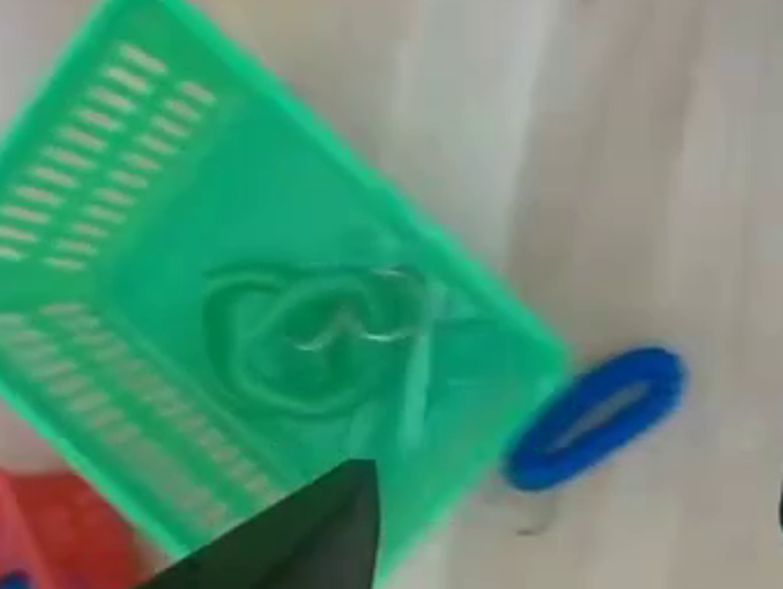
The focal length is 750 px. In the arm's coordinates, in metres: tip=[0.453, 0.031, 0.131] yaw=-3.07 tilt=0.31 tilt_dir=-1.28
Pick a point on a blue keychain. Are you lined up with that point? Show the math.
Blue keychain: pixel (547, 464)
Where the gripper would land: (565, 395)
Offset right in the picture ≈ -0.006 m
Offset up in the picture ≈ -0.022 m
Picture right, in the arm's axes = (cos(yaw), sin(yaw)) = (cos(-3.07), sin(-3.07)) = (-0.997, -0.072)
Picture up, in the arm's axes = (-sin(yaw), cos(yaw)) = (0.072, -0.997)
Move = offset right · picture right + offset up · picture up = -0.006 · (-0.997, -0.072) + (-0.022) · (0.072, -0.997) = (0.004, 0.022) m
New position = tip + move = (0.453, 0.031) + (0.004, 0.022) = (0.457, 0.053) m
Length of the move = √(0.004² + 0.022²) = 0.022 m
Lined up (within 0.02 m)? 0.022 ≥ 0.02, so no
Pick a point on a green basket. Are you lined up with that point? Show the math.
Green basket: pixel (237, 330)
Where the gripper would land: (565, 395)
Offset right in the picture ≈ -0.110 m
Offset up in the picture ≈ 0.020 m
Picture right, in the arm's axes = (cos(yaw), sin(yaw)) = (cos(-3.07), sin(-3.07)) = (-0.997, -0.072)
Picture up, in the arm's axes = (-sin(yaw), cos(yaw)) = (0.072, -0.997)
Move = offset right · picture right + offset up · picture up = -0.110 · (-0.997, -0.072) + 0.020 · (0.072, -0.997) = (0.111, -0.012) m
New position = tip + move = (0.453, 0.031) + (0.111, -0.012) = (0.564, 0.019) m
Length of the move = √(0.111² + (-0.012)²) = 0.112 m
Lined up (within 0.02 m)? 0.112 ≥ 0.02, so no
